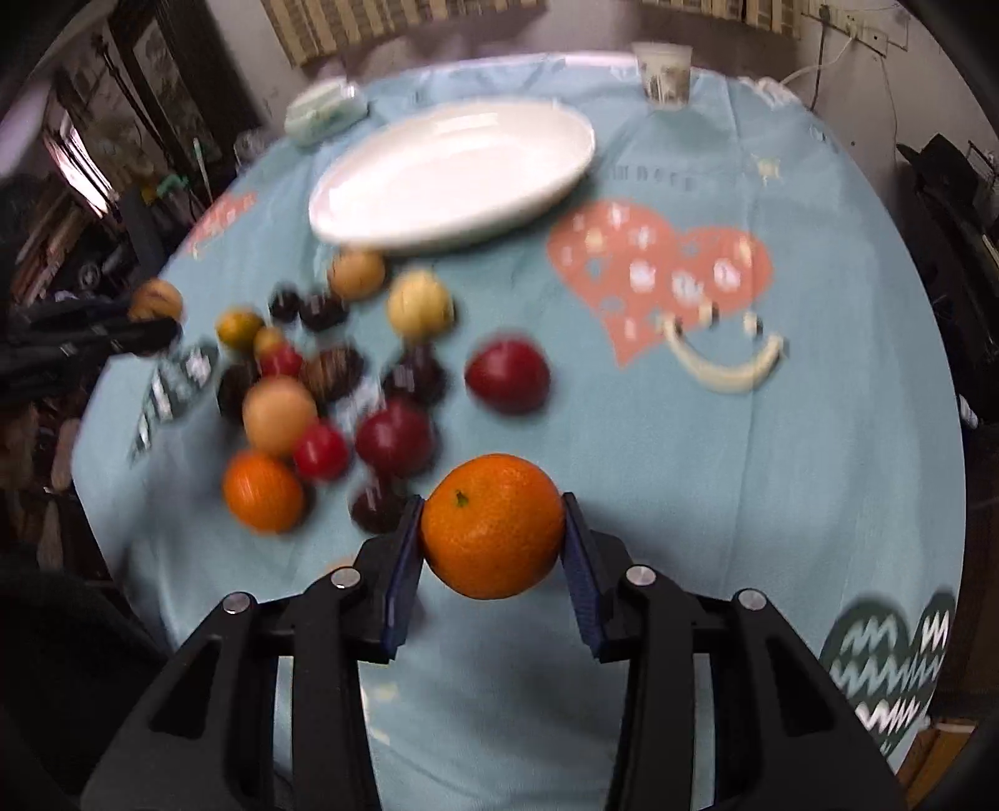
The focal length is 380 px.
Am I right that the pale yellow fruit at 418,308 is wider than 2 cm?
Yes.
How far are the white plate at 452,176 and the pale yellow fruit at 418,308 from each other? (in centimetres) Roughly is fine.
18
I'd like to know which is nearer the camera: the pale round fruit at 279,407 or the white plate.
pale round fruit
